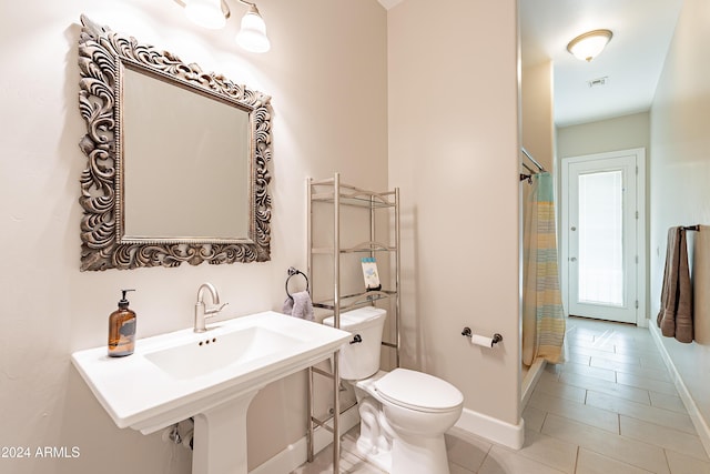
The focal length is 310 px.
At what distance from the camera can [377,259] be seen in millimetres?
2260

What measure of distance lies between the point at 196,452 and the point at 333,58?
2095 mm

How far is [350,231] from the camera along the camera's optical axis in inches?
79.9

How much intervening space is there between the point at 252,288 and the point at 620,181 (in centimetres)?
517

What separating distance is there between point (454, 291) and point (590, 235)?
3.75 m

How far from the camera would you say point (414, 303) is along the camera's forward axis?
2.21 meters

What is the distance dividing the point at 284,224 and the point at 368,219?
74 cm

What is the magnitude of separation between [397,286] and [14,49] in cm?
197

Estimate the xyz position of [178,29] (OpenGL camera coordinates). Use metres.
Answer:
(-0.71, 0.83, -1.23)

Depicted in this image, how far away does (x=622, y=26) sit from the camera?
2.51 m

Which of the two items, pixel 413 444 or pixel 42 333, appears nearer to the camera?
pixel 42 333

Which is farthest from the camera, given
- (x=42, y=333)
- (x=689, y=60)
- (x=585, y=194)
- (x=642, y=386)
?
(x=585, y=194)

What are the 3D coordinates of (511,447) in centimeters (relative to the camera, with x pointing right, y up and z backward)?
(91, -122, -178)

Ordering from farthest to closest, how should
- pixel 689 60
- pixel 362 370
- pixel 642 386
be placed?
pixel 642 386, pixel 689 60, pixel 362 370

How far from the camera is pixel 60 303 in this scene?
961 millimetres

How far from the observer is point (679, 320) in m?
1.92

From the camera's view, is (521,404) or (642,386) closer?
(521,404)

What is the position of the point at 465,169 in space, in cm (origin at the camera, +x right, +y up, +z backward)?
(71, 44, -198)

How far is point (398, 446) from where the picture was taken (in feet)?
4.99

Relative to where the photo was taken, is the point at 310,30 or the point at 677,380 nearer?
the point at 310,30

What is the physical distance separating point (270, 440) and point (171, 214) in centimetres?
118

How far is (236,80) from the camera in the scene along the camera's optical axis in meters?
1.44

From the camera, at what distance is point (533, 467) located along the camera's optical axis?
1619mm
